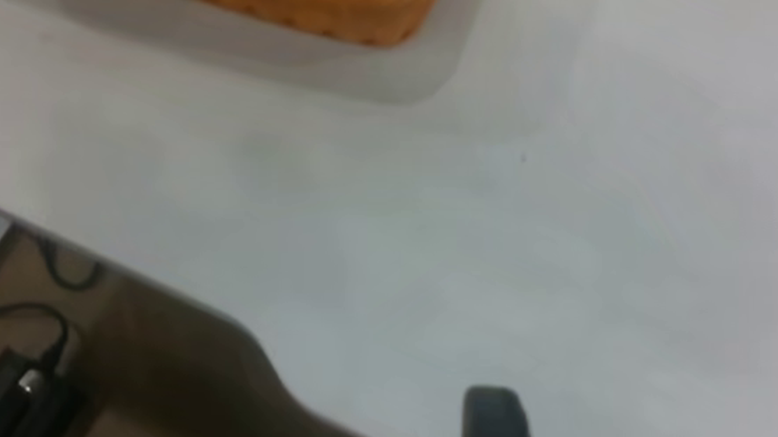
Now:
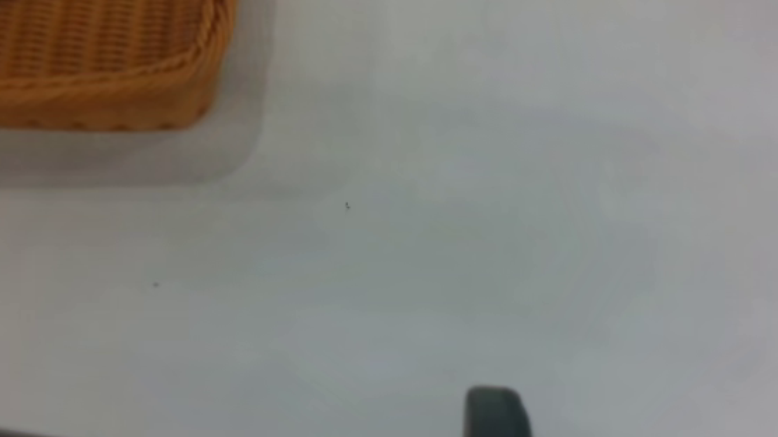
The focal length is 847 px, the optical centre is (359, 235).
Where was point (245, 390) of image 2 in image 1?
[382, 310]
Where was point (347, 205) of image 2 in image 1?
[523, 162]
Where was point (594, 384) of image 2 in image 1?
[729, 403]
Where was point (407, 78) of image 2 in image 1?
[617, 49]
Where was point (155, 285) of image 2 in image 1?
[323, 190]
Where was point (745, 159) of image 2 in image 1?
out of view
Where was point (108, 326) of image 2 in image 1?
[271, 216]
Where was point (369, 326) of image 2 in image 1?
[515, 283]
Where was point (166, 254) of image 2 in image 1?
[339, 164]
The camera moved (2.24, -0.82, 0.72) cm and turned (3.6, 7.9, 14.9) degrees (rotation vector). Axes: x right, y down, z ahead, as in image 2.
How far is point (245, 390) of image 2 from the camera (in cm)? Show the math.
Match in image 1: (382, 310)
Lens distortion: small
With the camera's turn undone = (382, 310) rotated by (-3.6, -7.9, -14.9) degrees = (292, 371)
Parallax in x = 292 - 245 = 47 px
Pixels from centre = 292 - 359 = -67 px
Depth = (focal length * move right - pixels from centre * move ahead) / parallax = (847 * 2.24 - (-67) * 0.72) / 47 = (1897.28 - (-48.24)) / 47 = 1945.52 / 47 = 41.4 cm
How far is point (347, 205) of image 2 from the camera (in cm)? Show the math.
Match in image 1: (523, 162)
Lens distortion: small
With the camera's turn undone = (523, 162) rotated by (-3.6, -7.9, -14.9) degrees = (388, 192)
Parallax in x = 388 - 347 = 41 px
Pixels from centre = 388 - 359 = 29 px
Depth = (focal length * move right - pixels from centre * move ahead) / parallax = (847 * 2.24 - 29 * 0.72) / 41 = (1897.28 - 20.88) / 41 = 1876.4 / 41 = 45.8 cm
